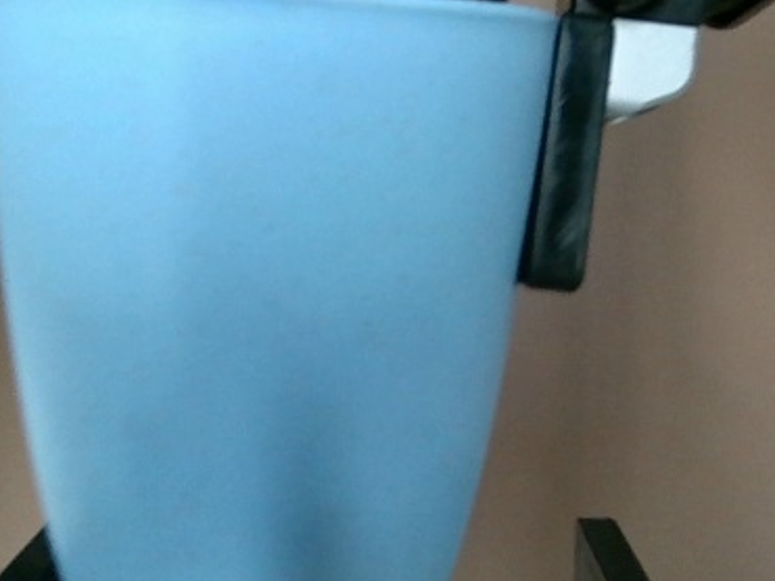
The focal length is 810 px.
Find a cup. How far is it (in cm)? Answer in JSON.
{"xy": [262, 187], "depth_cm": 9.3}
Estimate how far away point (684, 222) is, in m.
0.536
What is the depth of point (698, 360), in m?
0.497
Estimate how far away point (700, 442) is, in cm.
48.0
